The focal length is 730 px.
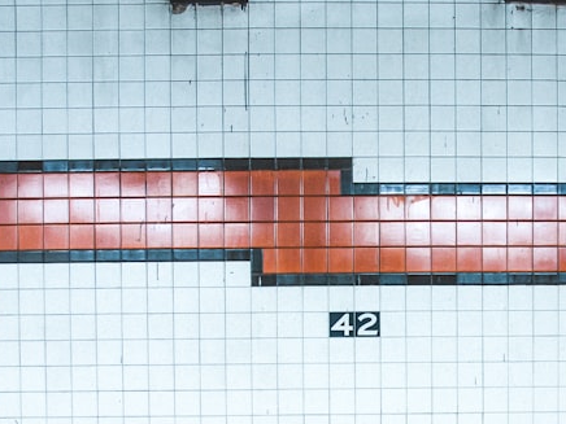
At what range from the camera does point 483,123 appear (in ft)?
10.2

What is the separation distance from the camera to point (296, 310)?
306 centimetres

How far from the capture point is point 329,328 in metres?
3.04

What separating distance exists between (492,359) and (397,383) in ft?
1.37

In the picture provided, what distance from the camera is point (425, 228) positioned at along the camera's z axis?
306cm

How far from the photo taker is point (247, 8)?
324cm

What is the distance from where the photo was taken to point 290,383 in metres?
3.03

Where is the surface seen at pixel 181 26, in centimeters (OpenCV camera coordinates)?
(-41, -76, 326)

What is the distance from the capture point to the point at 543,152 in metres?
3.07

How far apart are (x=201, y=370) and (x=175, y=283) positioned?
384 millimetres

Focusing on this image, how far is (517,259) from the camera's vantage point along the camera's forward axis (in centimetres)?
301

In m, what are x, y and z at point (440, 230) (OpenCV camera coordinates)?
(0.67, 0.08, 3.05)

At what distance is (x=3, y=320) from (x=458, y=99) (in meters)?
2.15

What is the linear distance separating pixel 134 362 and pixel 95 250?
50cm

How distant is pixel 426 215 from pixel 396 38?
0.77 metres

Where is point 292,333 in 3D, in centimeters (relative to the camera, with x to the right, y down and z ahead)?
(4, 52, 305)

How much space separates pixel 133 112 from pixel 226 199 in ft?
1.75

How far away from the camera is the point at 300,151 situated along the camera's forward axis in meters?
3.15
